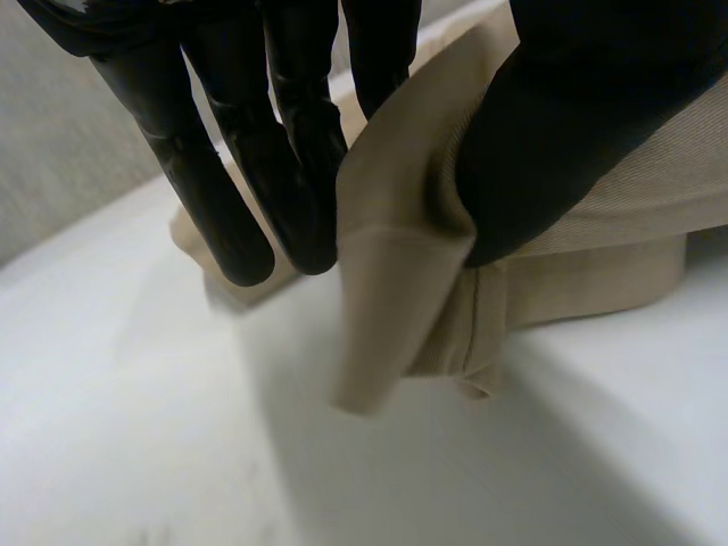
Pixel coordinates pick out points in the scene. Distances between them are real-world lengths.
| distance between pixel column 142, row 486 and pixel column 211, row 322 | 87 millimetres |
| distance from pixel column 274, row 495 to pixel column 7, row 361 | 267 millimetres |
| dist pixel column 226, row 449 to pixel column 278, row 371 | 36 millimetres |
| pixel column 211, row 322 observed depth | 233 millimetres |
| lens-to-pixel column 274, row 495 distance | 144 millimetres |
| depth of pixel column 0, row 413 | 244 millimetres |
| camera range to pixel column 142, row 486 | 165 millimetres |
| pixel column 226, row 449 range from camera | 164 millimetres |
